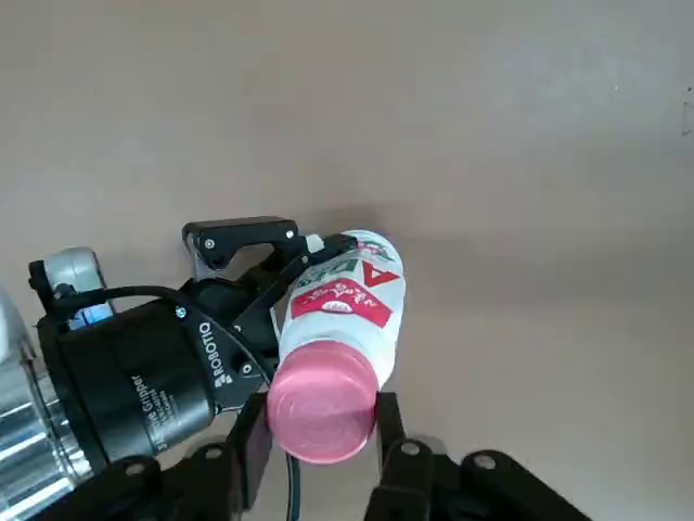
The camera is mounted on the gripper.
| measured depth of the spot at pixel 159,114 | 32 centimetres |
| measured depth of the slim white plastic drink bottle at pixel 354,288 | 20 centimetres |
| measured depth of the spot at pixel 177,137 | 33 centimetres |
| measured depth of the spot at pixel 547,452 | 35 centimetres |
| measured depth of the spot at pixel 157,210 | 34 centimetres |
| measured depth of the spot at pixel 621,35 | 28 centimetres |
